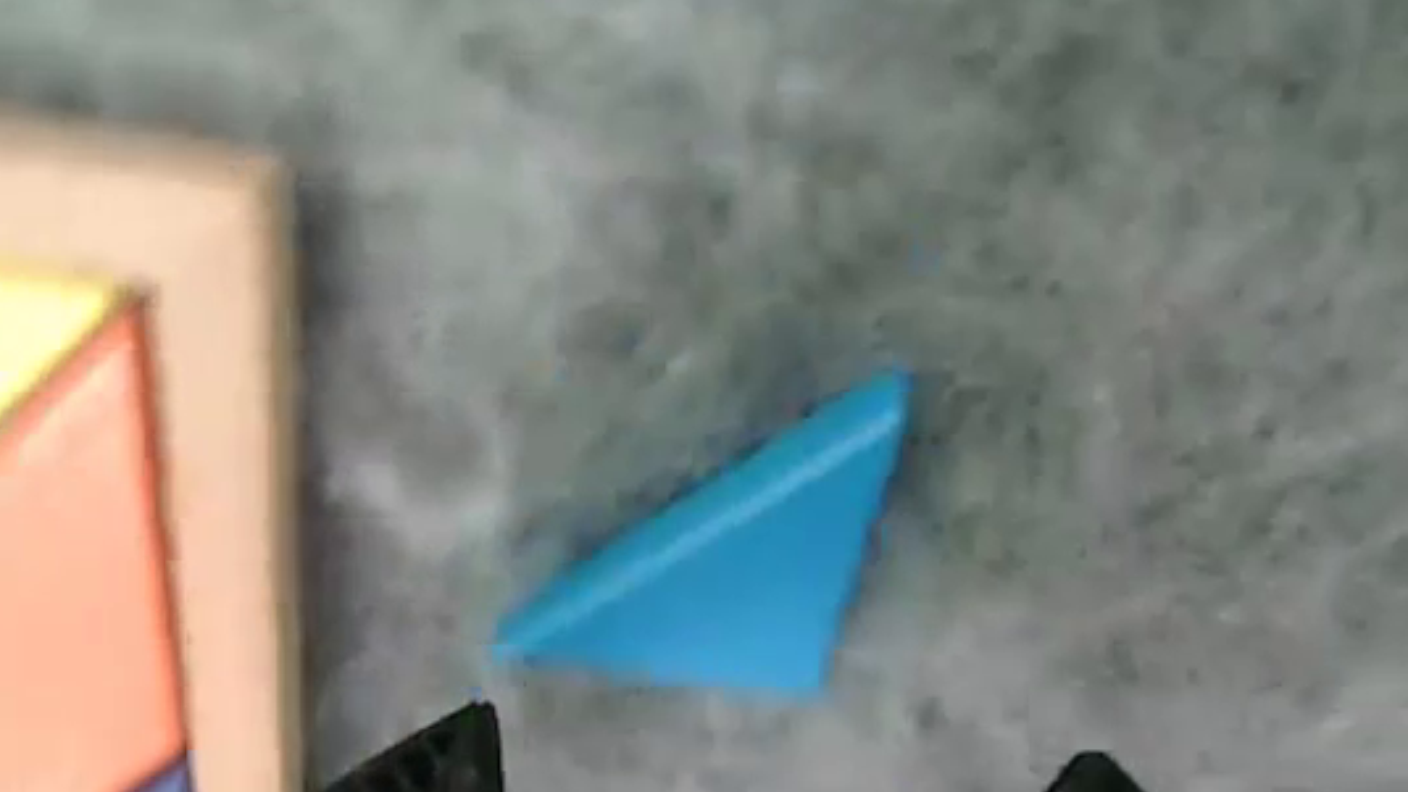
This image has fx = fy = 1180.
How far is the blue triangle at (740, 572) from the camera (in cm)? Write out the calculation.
True span: about 2.5 cm
Endpoints: (688, 495), (817, 687)
Span in pixels = sqrt((817 - 688)^2 + (687 - 495)^2) = 231 px
Distance = focal length * true span / span in pixels = 1180 * 2.5 / 231 = 12.8 cm
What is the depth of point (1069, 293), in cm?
10.9
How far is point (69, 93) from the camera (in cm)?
10.3
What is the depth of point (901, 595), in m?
0.127
